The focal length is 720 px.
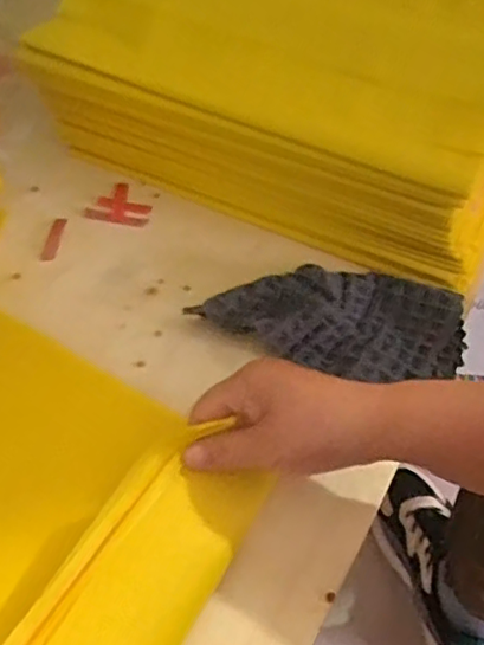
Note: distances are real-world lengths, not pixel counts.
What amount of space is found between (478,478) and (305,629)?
4.93 inches

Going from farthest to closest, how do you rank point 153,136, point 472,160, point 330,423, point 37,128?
point 37,128 > point 153,136 > point 472,160 > point 330,423

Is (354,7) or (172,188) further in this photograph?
(172,188)

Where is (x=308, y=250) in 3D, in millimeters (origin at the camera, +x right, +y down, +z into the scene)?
(54, -59, 575)

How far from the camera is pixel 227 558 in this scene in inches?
15.95

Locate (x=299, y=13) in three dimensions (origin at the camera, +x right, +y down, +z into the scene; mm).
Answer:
(43, -232, 523)

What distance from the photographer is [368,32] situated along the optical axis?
1.637 ft

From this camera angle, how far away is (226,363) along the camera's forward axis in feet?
1.64

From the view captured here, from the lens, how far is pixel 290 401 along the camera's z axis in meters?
0.39

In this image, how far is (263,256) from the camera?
562 millimetres

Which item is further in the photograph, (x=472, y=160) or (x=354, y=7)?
(x=354, y=7)

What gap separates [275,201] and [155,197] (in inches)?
4.43

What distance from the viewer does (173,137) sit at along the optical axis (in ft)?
1.82

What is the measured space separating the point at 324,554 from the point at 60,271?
288mm

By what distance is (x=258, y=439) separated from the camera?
0.39m

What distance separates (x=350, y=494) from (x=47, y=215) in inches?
13.24

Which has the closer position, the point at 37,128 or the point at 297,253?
the point at 297,253

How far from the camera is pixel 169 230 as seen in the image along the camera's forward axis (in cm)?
58.6

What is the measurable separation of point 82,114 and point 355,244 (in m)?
0.25

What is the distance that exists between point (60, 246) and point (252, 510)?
0.902ft

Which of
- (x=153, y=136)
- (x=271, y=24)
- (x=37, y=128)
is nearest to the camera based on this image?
(x=271, y=24)

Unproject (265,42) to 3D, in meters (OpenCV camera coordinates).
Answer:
(0.017, -0.205, 0.510)

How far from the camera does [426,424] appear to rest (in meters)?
0.36
